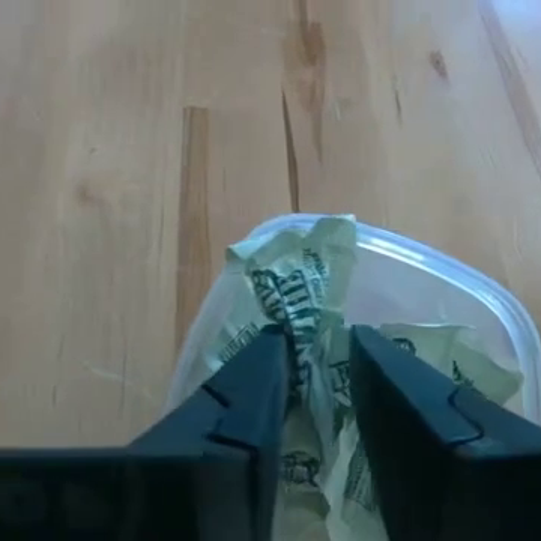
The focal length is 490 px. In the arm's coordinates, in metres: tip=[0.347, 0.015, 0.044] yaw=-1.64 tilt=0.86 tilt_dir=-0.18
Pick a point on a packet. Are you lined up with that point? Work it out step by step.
Packet: at (292, 293)
Spot straight below the gripper: (329, 351)
Offset right in the image ≈ -0.009 m
Offset up in the image ≈ 0.011 m
Image right, in the arm's axes = (cos(yaw), sin(yaw)) = (cos(-1.64), sin(-1.64)) = (-0.069, -0.998)
Image up, in the arm's axes = (-sin(yaw), cos(yaw)) = (0.998, -0.069)
Move = offset right × image right + offset up × image up = -0.009 × (-0.069, -0.998) + 0.011 × (0.998, -0.069) = (0.012, 0.008) m
Target = tip + move = (0.347, 0.015) + (0.012, 0.008) = (0.359, 0.023) m
Length of the move = √(0.012² + 0.008²) = 0.014 m
Lined up (within 0.02 m)? 0.014 < 0.02, so yes
